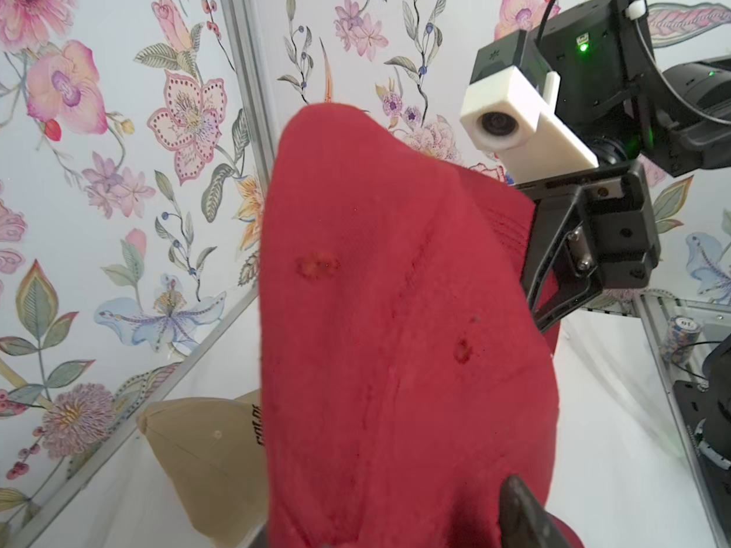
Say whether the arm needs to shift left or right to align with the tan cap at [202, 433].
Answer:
Left
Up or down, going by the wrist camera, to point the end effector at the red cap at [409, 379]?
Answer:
Up
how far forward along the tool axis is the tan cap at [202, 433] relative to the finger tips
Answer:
23.2cm
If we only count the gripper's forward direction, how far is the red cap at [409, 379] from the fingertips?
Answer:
0.7cm
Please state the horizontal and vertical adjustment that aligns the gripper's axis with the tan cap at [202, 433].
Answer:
Left 21.4cm, then down 23.0cm
